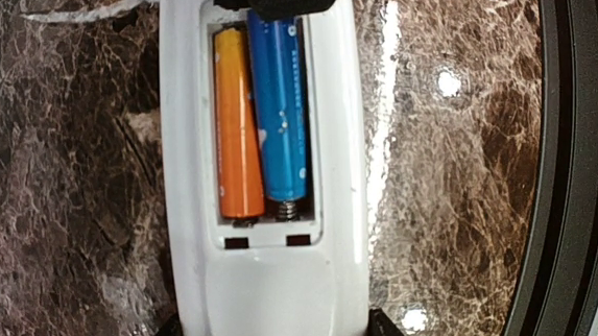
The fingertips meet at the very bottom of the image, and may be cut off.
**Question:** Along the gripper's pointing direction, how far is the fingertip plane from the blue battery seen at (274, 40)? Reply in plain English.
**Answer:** About 15mm along the axis.

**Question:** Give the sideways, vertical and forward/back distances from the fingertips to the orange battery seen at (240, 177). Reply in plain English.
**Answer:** 9mm left, 48mm up and 4mm forward.

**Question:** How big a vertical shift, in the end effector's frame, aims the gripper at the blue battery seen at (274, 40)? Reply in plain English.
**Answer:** 76mm up relative to the gripper axis.

